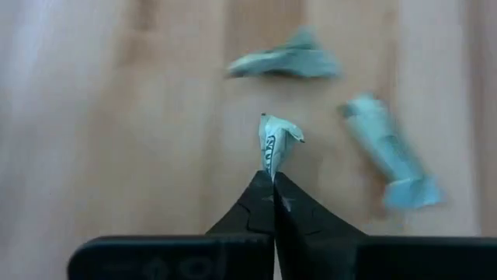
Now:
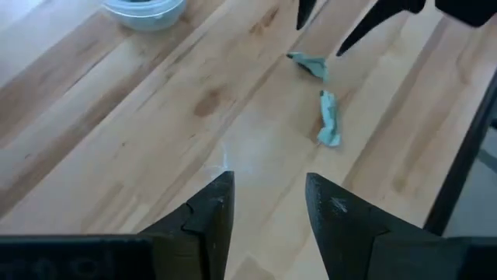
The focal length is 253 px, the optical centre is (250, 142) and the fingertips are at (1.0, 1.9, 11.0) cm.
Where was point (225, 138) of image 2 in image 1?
out of view
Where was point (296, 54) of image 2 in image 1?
[250, 64]
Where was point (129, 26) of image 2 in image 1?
out of view
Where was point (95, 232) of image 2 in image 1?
out of view
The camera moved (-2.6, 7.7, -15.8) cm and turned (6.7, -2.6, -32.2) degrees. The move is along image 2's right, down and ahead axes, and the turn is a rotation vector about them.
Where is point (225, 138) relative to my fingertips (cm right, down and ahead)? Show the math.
Match in image 1: out of view, so can't triangulate
Depth by eye: about 25.1 cm
Right of the camera = (x - centre x) * depth / focal length = (225 - 250) * 25.1 / 253 = -2.5 cm
Down from the camera = (y - centre y) * depth / focal length = (138 - 142) * 25.1 / 253 = -0.4 cm
From the fingertips = (right, down, depth) - fingertips = (-2.5, -0.4, 25.1) - (1.0, 1.9, 11.0) = (-3.5, -2.3, 14.1) cm
If I closed now, would that point be between the fingertips? no
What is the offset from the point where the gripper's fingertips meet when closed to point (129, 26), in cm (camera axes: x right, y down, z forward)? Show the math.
Match in image 1: out of view, so can't triangulate
Depth by eye: about 25.3 cm
Right of the camera: about -12.3 cm
Down from the camera: about -11.8 cm
From the fingertips = (right, down, depth) - fingertips = (-12.3, -11.8, 25.3) - (1.0, 1.9, 11.0) = (-13.3, -13.7, 14.3) cm
If I closed now, would that point be between the fingertips? no
